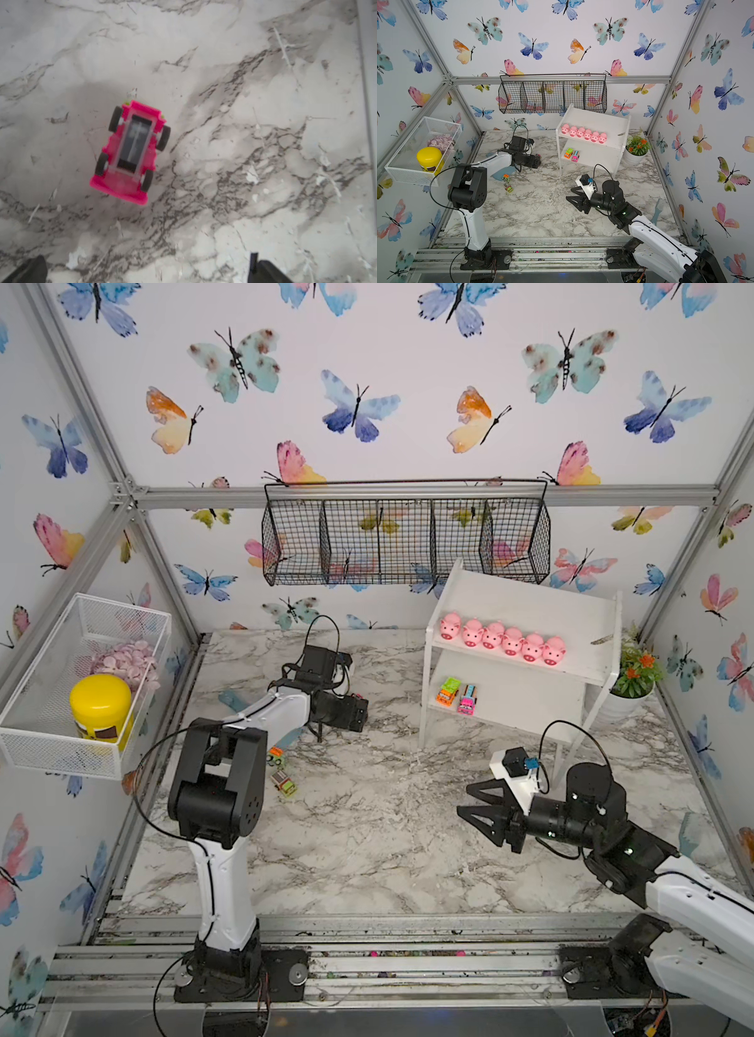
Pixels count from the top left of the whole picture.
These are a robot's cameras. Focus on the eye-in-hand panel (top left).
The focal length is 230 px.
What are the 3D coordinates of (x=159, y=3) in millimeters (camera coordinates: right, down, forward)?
(-20, -89, 157)

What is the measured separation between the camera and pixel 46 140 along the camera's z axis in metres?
0.126

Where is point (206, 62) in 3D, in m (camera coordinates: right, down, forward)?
(0.011, -0.050, 0.162)

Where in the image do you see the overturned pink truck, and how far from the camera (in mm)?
(130,151), 113 mm

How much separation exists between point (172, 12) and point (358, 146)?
0.519 feet

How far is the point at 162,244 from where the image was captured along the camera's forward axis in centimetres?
14.2

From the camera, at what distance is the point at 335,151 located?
0.184 metres

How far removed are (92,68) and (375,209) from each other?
21.3 cm

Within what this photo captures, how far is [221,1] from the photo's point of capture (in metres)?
0.170

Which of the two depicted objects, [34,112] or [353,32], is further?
[353,32]

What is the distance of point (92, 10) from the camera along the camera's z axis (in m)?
0.142

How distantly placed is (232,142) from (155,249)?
8.1 centimetres

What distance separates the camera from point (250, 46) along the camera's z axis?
6.81 inches

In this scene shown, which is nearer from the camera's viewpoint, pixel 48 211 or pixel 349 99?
pixel 48 211

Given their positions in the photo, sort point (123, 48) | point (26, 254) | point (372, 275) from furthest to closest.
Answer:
point (372, 275)
point (123, 48)
point (26, 254)

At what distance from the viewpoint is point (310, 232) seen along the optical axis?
0.563 feet

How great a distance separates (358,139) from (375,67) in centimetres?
5.5

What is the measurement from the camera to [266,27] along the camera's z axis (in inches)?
7.03
